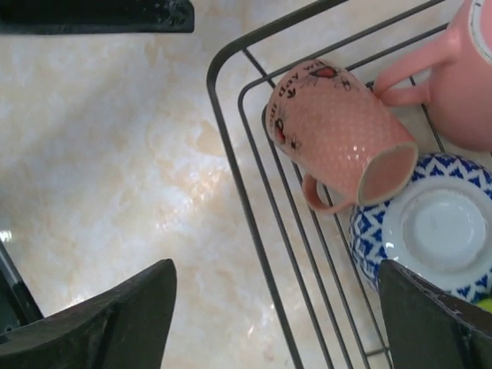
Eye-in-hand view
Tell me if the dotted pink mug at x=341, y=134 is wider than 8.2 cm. No
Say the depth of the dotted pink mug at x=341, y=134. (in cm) 21.1 cm
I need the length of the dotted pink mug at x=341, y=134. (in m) 0.099 m
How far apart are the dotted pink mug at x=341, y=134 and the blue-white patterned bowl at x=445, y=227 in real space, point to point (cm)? 8.2 cm
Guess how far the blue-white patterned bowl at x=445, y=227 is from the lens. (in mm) 222 mm
